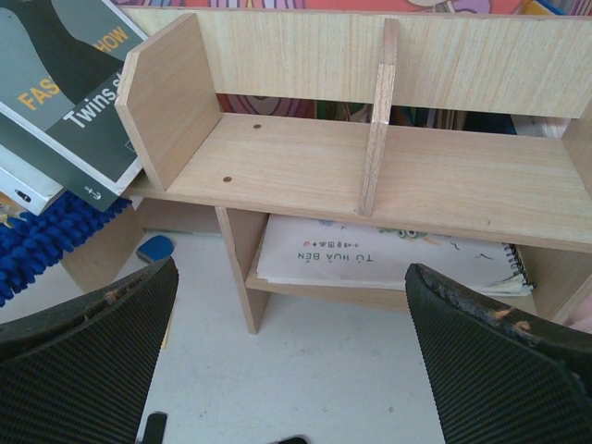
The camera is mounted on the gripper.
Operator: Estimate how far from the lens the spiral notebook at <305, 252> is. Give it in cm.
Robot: 42.3 centimetres
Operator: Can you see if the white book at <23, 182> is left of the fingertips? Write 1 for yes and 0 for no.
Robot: 1
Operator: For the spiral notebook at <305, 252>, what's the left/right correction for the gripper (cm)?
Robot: right 1.2 centimetres
